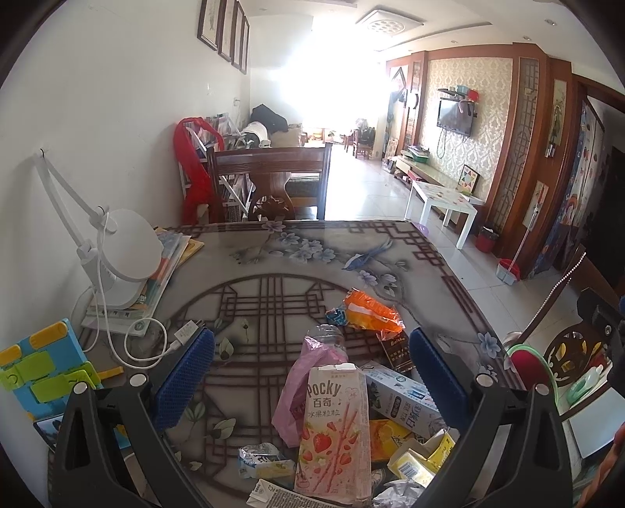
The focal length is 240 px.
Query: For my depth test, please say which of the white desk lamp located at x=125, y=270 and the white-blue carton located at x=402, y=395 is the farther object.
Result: The white desk lamp lies farther out.
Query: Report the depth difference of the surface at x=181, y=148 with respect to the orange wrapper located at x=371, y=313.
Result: The gap is 46.7 centimeters.
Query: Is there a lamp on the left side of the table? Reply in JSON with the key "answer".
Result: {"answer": "yes"}
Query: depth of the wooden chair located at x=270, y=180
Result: It's 76.6 centimeters away.
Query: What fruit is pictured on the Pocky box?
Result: Red strawberries
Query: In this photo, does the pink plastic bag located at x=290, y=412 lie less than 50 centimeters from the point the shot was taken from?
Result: yep
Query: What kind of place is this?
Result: It is a bright home interior with a table in front and a living area behind.
